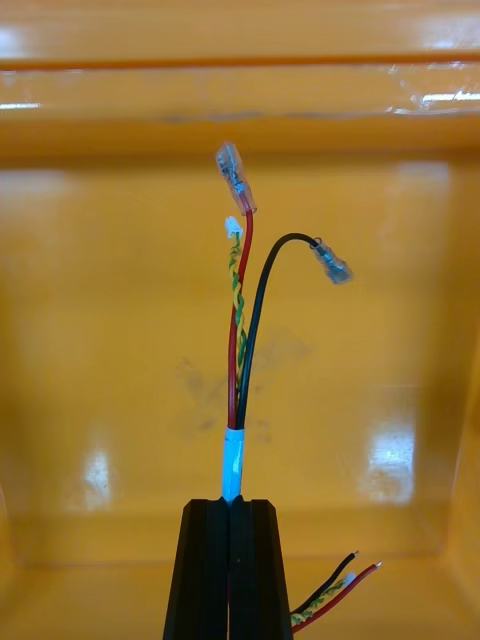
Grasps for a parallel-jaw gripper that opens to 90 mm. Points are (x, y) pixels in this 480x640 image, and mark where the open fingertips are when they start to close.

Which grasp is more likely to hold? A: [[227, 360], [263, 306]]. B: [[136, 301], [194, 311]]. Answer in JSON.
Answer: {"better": "A", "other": "misses"}

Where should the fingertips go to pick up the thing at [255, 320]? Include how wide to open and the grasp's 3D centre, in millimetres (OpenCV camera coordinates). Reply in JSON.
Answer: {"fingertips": [[192, 308], [295, 343]], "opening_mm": 56, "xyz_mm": [7, 3, 200]}

